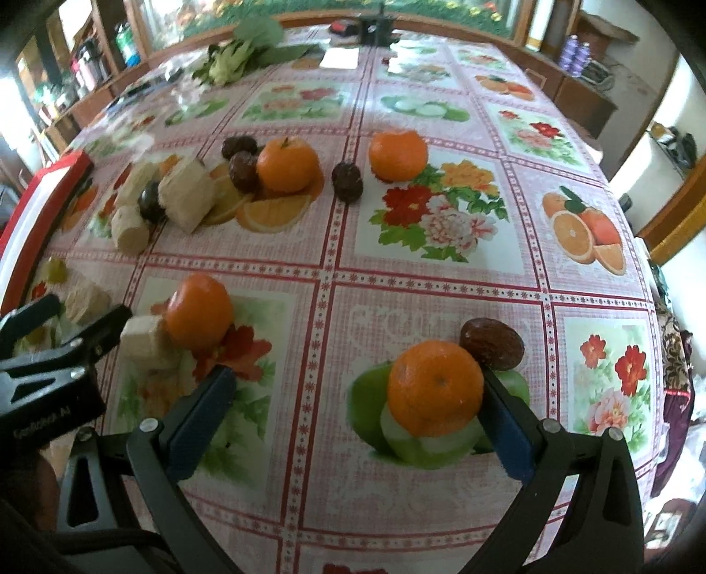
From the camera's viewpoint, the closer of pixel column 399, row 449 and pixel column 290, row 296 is pixel column 399, row 449.
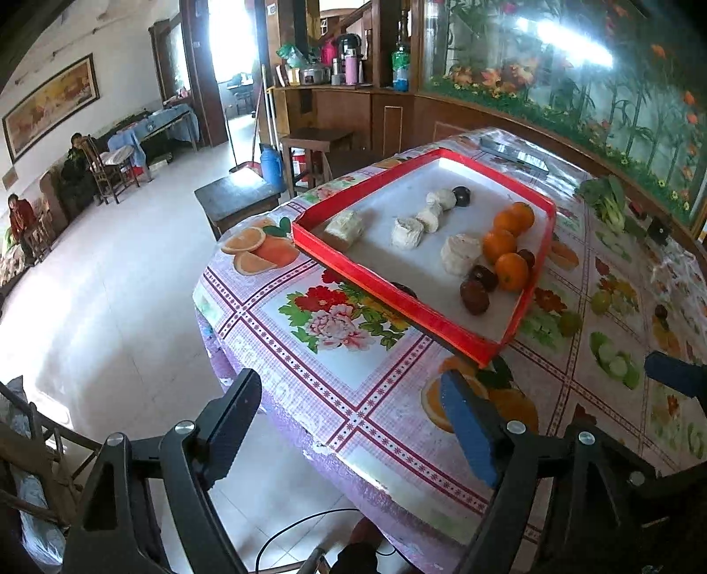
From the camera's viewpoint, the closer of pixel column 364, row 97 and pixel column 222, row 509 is pixel column 222, row 509.
